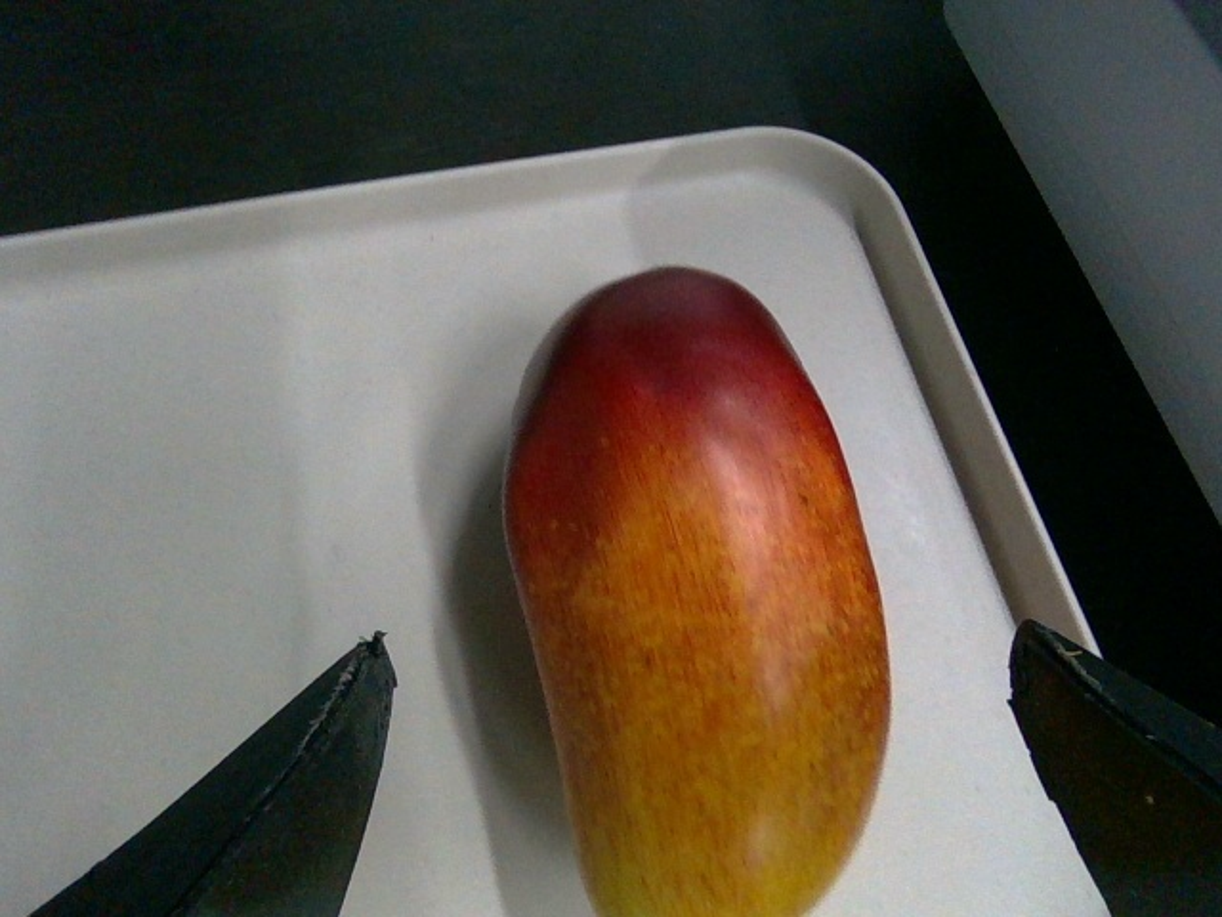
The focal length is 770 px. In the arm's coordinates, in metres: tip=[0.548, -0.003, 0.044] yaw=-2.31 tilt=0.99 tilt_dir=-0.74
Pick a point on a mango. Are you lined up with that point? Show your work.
Mango: at (695, 572)
Spot straight below the gripper: (694, 660)
Gap right in the picture: about 0.001 m
Gap up in the picture: about 0.013 m
Picture right, in the arm's axes = (cos(yaw), sin(yaw)) = (cos(-2.31), sin(-2.31)) = (-0.674, -0.739)
Picture up, in the arm's axes = (-sin(yaw), cos(yaw)) = (0.739, -0.674)
Move = gap right * picture right + gap up * picture up = 0.001 * (-0.674, -0.739) + 0.013 * (0.739, -0.674) = (0.009, -0.010) m
Target = tip + move = (0.548, -0.003) + (0.009, -0.010) = (0.557, -0.013) m
Length of the move = sqrt(0.009^2 + (-0.010)^2) = 0.013 m
Lined up (within 0.02 m)? 0.013 < 0.02, so yes
